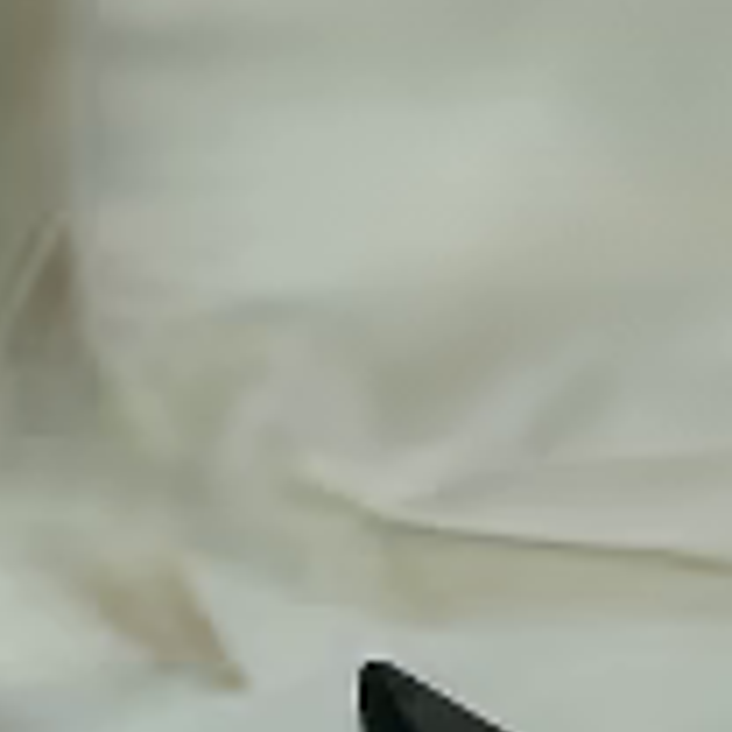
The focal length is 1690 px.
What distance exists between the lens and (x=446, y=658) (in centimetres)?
23.8

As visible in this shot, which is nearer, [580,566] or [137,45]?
[137,45]

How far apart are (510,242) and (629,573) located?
0.063m

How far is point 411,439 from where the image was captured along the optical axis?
211 mm

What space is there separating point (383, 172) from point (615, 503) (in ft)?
0.217

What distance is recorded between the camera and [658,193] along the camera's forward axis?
20.0 cm

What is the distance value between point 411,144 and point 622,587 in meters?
0.083

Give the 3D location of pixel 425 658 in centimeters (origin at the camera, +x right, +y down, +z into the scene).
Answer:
(0.8, 4.1, 23.6)

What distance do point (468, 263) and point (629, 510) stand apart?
5.1 cm

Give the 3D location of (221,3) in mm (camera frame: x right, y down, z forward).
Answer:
(-14, -36, 169)

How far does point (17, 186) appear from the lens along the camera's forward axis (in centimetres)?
17.3

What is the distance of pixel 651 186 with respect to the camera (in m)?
0.200

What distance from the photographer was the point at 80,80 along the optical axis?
16.8cm

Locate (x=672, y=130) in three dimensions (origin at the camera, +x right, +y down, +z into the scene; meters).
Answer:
(0.034, -0.026, 0.196)

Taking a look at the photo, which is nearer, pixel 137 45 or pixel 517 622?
pixel 137 45

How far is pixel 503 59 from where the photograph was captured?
18.3 centimetres

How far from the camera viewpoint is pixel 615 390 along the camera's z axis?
0.217 meters

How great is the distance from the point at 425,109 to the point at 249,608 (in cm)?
7.3

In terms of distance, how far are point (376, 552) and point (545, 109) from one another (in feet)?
0.209

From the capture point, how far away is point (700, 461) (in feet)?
0.754
